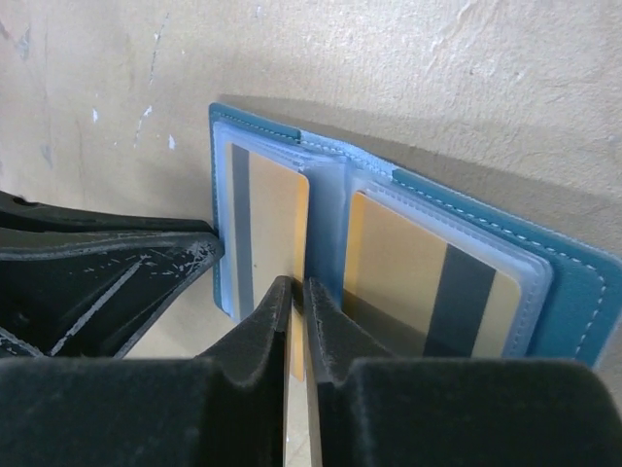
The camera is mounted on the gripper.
Identify whichever of the surface at [21, 114] and the surface at [325, 159] lies farther from the camera. Tell me briefly.
Probably the surface at [21, 114].

Of the two, the surface at [296, 284] and the surface at [117, 155], which is closest to the camera? Tell me briefly.
Should be the surface at [296, 284].

Hey, which is nearer the camera, the surface at [343, 353] or the surface at [418, 32]? Answer in a sentence.
It looks like the surface at [343, 353] is nearer.

From this vantage point, how far off is the surface at [377, 202]? Tell me briefly.
About 0.13 m.

Distance of the surface at [325, 159] relative to the surface at [296, 284]? Tell me briefly.
Estimated: 0.05 m.

